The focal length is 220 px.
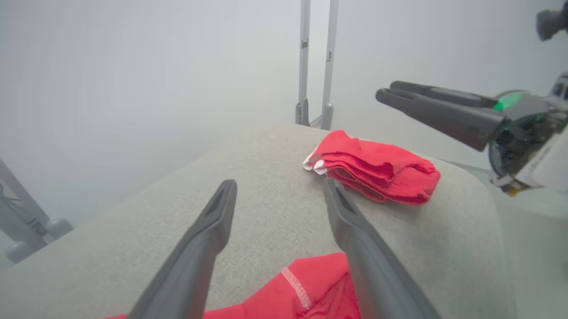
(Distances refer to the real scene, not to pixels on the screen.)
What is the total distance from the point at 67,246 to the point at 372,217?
15.03 inches

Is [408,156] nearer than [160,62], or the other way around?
[408,156]

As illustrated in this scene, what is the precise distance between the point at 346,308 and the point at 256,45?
0.797m

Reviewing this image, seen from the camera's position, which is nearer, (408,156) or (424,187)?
(424,187)

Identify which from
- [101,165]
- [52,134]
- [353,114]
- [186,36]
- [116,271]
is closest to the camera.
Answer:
[116,271]

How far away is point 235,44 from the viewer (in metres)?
0.684

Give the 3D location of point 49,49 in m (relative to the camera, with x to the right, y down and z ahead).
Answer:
(-0.433, -0.223, 0.370)

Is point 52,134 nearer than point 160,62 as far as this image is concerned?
Yes

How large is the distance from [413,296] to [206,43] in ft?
2.386

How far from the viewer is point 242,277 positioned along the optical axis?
20.9cm

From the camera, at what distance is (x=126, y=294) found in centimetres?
19.8

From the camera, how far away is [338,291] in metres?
0.177

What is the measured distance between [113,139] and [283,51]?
2.157 feet

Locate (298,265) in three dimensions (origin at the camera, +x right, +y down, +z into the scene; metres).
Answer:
(0.012, 0.080, 0.181)

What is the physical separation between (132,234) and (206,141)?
501 mm

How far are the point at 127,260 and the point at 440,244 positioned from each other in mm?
351

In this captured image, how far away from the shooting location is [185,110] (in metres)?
0.632

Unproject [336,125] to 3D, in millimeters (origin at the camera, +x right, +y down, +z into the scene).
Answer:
(237, -205, 988)

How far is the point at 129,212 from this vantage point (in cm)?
29.9

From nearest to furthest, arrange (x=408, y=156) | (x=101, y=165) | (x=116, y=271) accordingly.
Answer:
(x=116, y=271), (x=408, y=156), (x=101, y=165)

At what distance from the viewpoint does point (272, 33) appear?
0.772m

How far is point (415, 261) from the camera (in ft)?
0.753

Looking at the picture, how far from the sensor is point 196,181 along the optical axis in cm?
35.0
